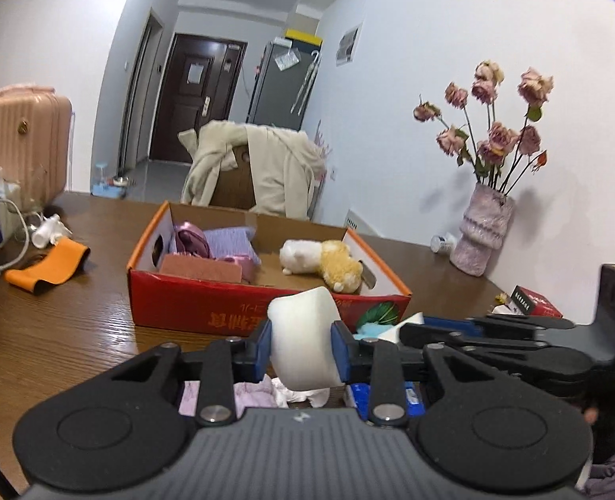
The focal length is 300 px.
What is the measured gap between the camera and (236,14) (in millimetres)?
3244

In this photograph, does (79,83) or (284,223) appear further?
(79,83)

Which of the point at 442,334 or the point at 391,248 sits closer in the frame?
the point at 442,334

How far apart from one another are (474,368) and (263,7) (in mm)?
4687

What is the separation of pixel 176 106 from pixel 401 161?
155.85 inches

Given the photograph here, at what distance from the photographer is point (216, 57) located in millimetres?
3633

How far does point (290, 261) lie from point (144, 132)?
430.8 centimetres

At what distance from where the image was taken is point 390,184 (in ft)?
4.241

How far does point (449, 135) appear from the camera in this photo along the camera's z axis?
62.4 cm

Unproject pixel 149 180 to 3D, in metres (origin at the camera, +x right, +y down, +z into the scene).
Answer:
(-1.896, -0.836, 3.131)

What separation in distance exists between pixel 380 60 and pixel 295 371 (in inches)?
70.81

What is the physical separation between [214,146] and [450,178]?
0.865 meters

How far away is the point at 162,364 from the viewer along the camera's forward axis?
0.077 metres

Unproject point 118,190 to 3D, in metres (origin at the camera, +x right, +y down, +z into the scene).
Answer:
(-1.763, -0.565, 2.334)

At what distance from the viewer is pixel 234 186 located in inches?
43.51

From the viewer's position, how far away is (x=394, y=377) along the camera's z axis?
7.4cm

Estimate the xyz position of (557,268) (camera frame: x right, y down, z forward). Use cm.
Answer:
(60.2, 4.2, 52.2)

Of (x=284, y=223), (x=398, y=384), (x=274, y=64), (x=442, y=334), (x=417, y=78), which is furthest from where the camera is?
(x=274, y=64)

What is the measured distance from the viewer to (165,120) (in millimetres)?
3851

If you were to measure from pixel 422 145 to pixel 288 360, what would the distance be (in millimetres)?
1171

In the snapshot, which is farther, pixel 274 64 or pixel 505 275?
pixel 274 64

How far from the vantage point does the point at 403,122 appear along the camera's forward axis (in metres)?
1.216

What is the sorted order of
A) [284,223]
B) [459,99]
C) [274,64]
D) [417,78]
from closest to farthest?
1. [284,223]
2. [459,99]
3. [417,78]
4. [274,64]
